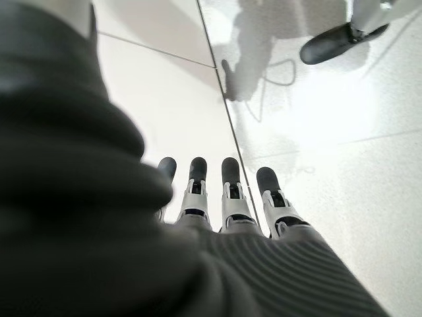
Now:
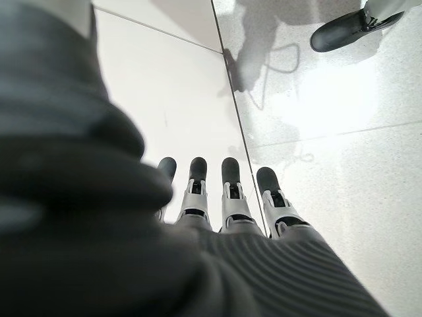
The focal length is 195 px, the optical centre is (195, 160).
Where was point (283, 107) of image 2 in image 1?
[277, 119]
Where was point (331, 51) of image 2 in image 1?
[321, 63]
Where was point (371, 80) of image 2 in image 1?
[362, 91]
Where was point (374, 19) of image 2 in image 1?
[360, 32]
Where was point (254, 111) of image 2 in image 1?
[250, 123]
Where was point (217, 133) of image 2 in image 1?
[209, 145]
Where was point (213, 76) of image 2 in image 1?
[205, 89]
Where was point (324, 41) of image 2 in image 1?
[313, 54]
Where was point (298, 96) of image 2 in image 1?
[291, 107]
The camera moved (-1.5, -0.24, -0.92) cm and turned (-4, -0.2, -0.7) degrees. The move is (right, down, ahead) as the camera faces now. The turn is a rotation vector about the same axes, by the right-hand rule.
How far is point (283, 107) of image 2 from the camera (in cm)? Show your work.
In image 1: (277, 119)
Lens distortion: small
Corrected for the turn = (277, 119) rotated by (4, 0.2, 0.7) degrees = (280, 106)
Parallax in x = 280 - 283 = -3 px, too small to triangulate
Estimated depth ≈ 58.8 cm
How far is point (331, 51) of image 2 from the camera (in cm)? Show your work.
In image 1: (321, 63)
Lens distortion: small
Corrected for the turn = (321, 63) rotated by (4, 0.2, 0.7) degrees = (328, 47)
Parallax in y = 47 - 51 = -4 px, too small to triangulate
Estimated depth ≈ 51.0 cm
